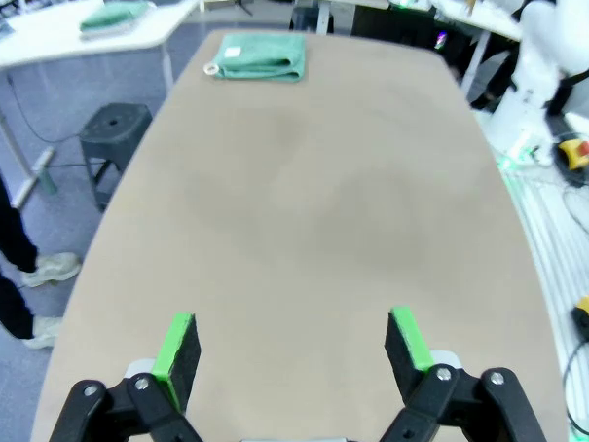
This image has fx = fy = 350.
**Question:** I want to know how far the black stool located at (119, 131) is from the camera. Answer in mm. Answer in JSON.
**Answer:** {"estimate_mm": 1225}

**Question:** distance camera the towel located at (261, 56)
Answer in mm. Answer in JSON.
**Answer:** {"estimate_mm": 653}

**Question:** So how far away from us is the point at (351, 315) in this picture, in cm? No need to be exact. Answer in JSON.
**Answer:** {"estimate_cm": 36}

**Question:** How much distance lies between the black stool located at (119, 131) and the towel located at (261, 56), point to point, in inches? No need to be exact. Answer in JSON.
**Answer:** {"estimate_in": 33}

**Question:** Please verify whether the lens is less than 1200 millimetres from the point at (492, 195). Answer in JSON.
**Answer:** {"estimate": true}

